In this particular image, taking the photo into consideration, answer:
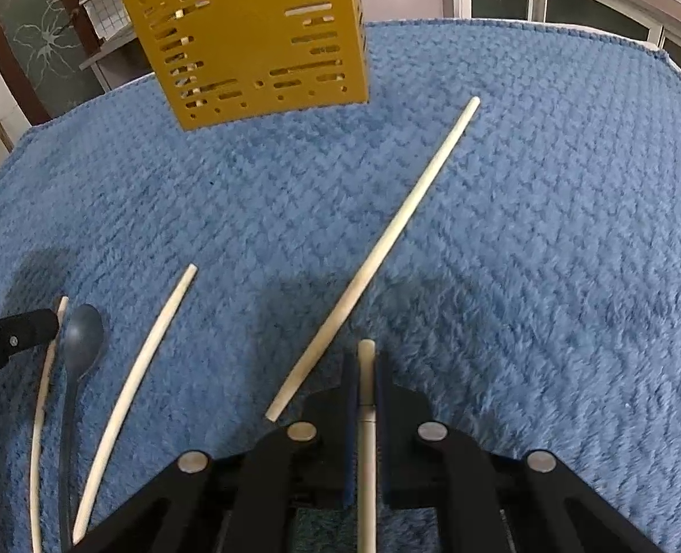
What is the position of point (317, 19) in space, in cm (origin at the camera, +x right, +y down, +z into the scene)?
(-1.7, -15.5, 17.3)

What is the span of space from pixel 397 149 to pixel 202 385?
0.157 meters

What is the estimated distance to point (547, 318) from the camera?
0.123 m

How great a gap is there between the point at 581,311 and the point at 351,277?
0.328ft

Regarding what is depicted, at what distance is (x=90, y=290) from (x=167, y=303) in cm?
7.4

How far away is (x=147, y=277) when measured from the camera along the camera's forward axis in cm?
17.2

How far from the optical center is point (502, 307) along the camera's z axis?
0.424 ft

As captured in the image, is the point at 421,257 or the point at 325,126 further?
the point at 325,126

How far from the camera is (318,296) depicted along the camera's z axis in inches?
5.81

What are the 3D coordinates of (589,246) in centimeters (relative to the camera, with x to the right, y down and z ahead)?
(11.6, -1.4, 13.5)

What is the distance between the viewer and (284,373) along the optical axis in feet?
0.435

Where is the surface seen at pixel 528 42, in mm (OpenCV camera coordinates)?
(181, -231, 256)

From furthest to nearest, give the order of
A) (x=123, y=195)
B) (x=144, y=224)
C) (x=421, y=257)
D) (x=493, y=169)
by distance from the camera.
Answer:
(x=123, y=195), (x=144, y=224), (x=493, y=169), (x=421, y=257)

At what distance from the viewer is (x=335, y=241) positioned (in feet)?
0.530

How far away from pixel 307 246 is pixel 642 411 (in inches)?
6.46

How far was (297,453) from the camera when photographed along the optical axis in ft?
0.226

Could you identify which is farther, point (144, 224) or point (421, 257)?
point (144, 224)

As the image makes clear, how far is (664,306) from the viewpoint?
0.111 metres

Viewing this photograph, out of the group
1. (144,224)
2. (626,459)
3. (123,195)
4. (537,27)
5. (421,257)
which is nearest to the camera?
(626,459)

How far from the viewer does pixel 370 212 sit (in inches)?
6.59

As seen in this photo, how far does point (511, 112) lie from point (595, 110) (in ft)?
0.249

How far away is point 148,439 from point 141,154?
0.224 meters

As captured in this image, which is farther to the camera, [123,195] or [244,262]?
[123,195]
